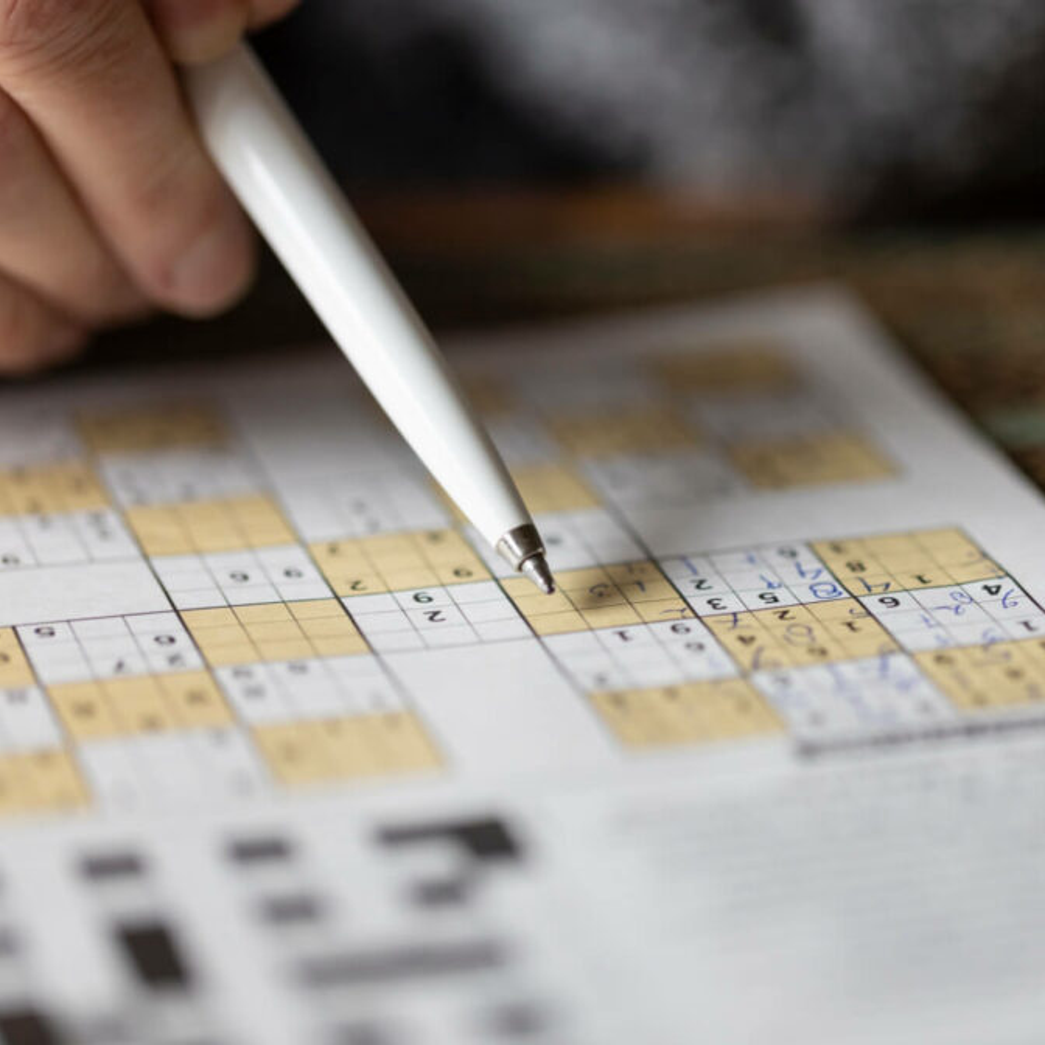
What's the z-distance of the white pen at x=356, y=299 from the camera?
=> Somewhere near 0.31 m.
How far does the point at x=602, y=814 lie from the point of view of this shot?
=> Its depth is about 0.27 m.
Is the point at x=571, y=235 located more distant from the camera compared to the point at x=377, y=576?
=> Yes.
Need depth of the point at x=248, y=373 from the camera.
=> 0.36 m.
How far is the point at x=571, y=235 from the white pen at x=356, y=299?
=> They're about 0.11 m apart.
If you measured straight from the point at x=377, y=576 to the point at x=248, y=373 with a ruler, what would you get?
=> My estimate is 0.07 m.
